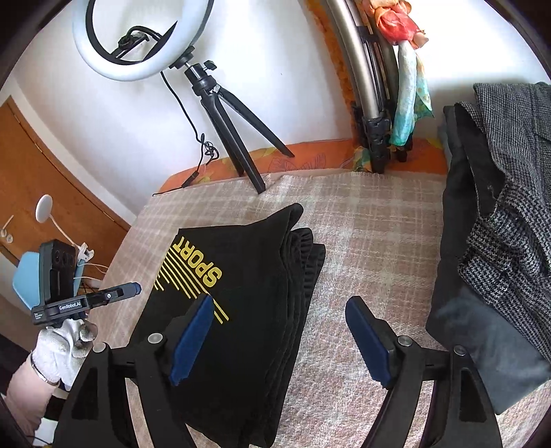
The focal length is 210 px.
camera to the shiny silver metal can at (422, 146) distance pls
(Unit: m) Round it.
No shiny silver metal can in view, so I can't say.
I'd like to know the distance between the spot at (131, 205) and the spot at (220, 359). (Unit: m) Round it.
~1.61 m
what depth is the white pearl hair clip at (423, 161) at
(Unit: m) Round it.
I can't answer that: there isn't a white pearl hair clip in the photo.
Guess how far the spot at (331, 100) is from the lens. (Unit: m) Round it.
Estimated at 0.25 m.
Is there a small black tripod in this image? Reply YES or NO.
YES
